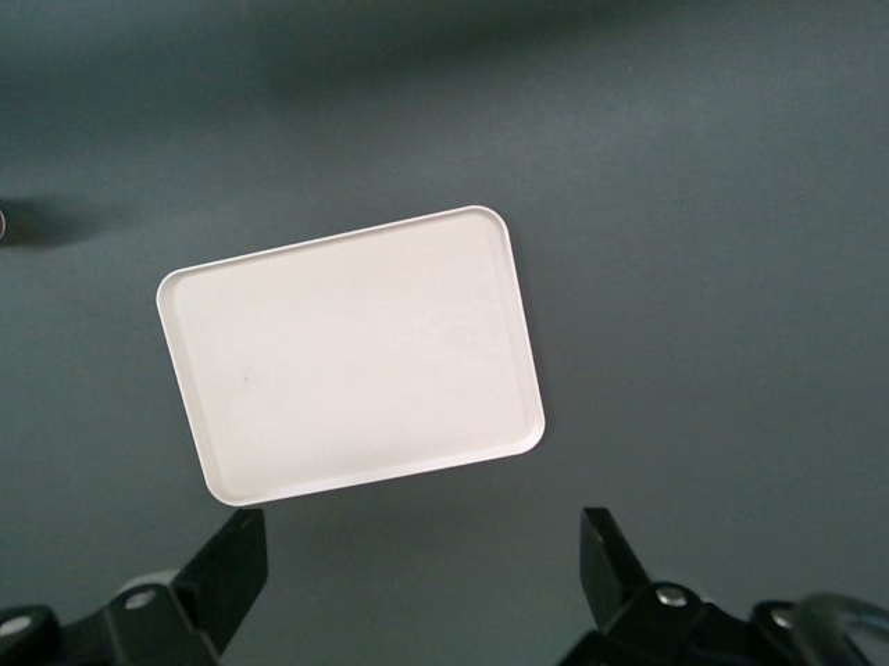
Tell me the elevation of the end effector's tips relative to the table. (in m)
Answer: The tips are 0.421m up.
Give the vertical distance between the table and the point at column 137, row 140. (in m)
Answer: Its height is 0.000m.
